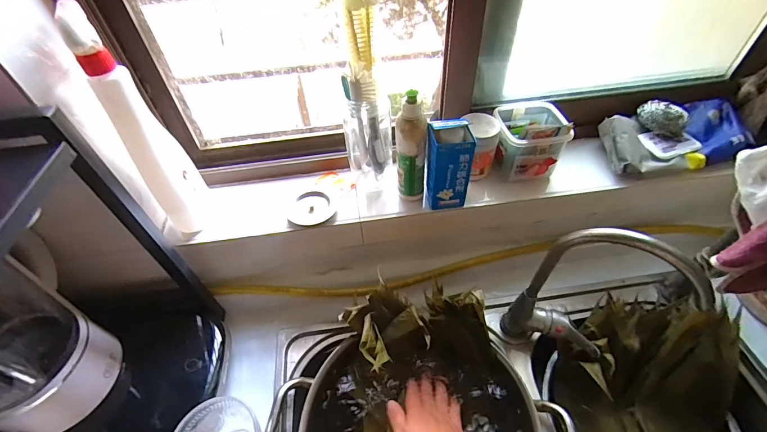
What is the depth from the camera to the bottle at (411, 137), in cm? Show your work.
Edges: (413, 89), (406, 200)
Real size across the view: about 16.6 cm
Apparent size = sqrt((413 - 406)^2 + (200 - 89)^2) = 111 px
Focal length: about 360 px
Depth = focal length * real size / apparent size = 360 * 16.6 / 111 = 53.8 cm
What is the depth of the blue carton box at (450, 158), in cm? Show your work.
Edges: (452, 119), (448, 208)
Real size across the view: about 13.3 cm
Apparent size = sqrt((452 - 448)^2 + (208 - 119)^2) = 89 px
Depth = focal length * real size / apparent size = 360 * 13.3 / 89 = 53.8 cm
